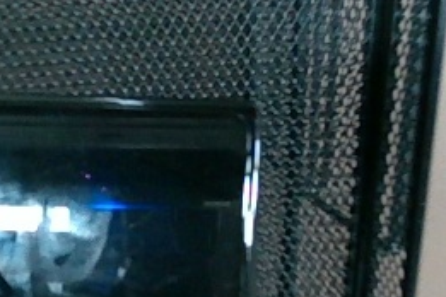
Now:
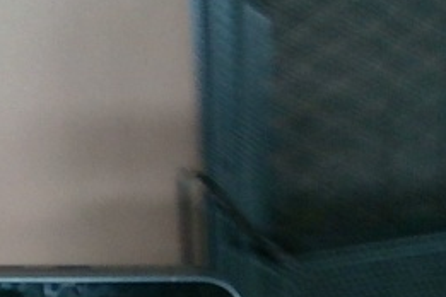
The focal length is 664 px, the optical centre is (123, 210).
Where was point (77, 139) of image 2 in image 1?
out of view
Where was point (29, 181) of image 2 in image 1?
out of view
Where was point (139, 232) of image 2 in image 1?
out of view
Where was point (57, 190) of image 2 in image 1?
out of view
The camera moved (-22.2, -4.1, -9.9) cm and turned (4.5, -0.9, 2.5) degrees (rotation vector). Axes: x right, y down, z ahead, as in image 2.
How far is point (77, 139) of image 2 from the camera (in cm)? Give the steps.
Match in image 1: out of view, so can't triangulate
Depth by eye ≈ 36.4 cm
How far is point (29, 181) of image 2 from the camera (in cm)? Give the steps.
Match in image 1: out of view, so can't triangulate
Depth by eye ≈ 36.7 cm
